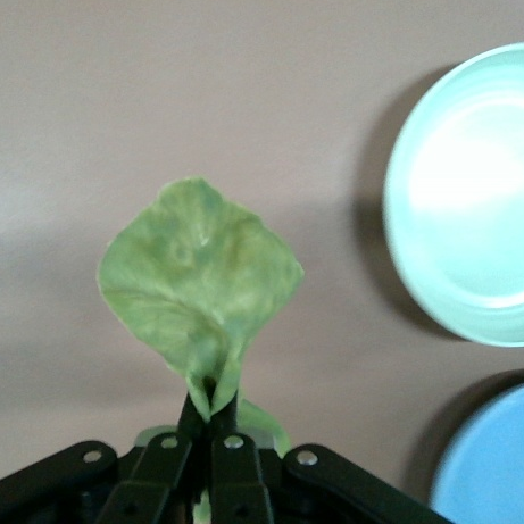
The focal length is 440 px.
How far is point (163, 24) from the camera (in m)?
0.270
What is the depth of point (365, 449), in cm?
31.6
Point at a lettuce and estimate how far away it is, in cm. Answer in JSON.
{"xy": [200, 283], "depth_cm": 14.9}
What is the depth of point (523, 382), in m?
0.329
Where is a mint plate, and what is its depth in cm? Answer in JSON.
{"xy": [497, 194], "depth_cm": 30.7}
